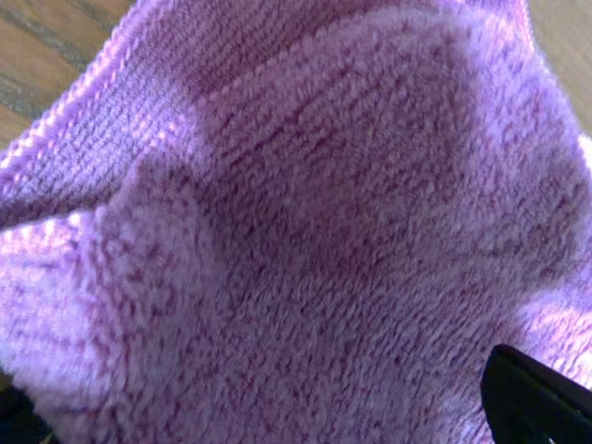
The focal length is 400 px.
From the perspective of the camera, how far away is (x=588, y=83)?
18.3cm

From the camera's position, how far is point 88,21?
9.8 centimetres

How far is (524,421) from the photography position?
0.08m

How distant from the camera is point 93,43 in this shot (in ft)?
0.32

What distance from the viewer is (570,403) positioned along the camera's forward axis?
66 millimetres

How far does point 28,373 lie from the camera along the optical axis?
6.6 cm

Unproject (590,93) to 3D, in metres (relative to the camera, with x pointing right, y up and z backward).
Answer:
(0.136, 0.060, -0.184)

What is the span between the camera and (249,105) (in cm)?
8.9

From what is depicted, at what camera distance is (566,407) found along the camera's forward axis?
0.07 m

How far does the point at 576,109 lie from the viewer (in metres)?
0.18
